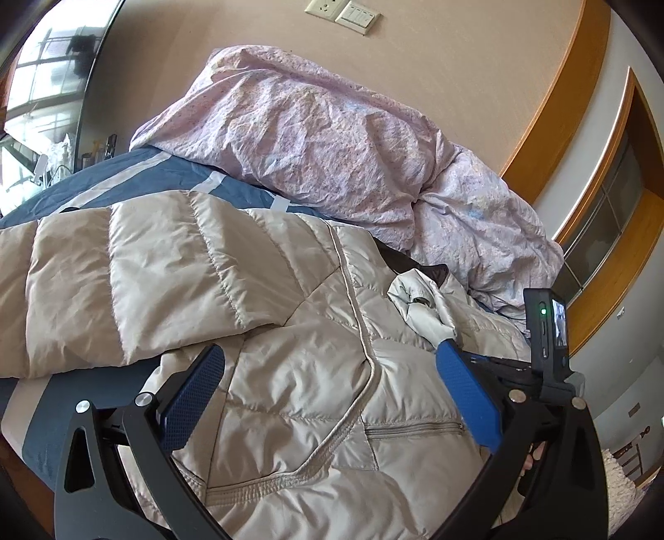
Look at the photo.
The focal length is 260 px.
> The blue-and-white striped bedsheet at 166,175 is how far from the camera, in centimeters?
33.9 cm.
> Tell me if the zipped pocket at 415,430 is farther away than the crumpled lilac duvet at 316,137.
No.
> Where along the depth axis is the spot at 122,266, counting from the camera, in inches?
6.3 in.
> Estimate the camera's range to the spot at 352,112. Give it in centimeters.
43.3 cm.
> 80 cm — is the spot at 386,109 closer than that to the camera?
Yes.
